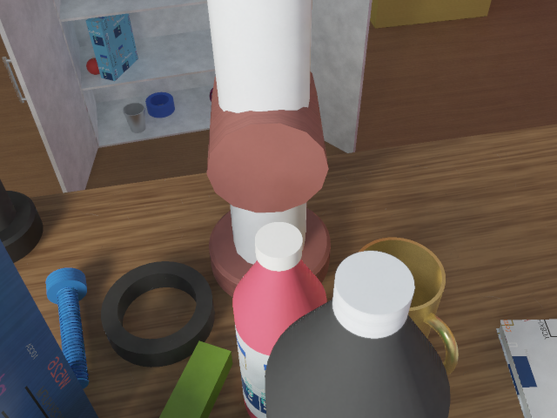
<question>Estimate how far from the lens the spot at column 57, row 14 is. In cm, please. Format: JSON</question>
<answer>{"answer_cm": 180.7}</answer>
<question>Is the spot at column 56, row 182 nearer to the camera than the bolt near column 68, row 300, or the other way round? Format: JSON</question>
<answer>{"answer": "bolt near column 68, row 300"}</answer>
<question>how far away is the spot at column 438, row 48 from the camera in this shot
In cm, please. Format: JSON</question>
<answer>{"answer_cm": 267.8}</answer>
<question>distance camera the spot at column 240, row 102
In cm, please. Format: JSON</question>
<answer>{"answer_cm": 43.3}</answer>
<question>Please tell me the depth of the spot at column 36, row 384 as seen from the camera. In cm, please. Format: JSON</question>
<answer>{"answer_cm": 38.3}</answer>
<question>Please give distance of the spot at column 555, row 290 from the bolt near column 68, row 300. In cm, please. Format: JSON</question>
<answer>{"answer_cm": 49.1}</answer>
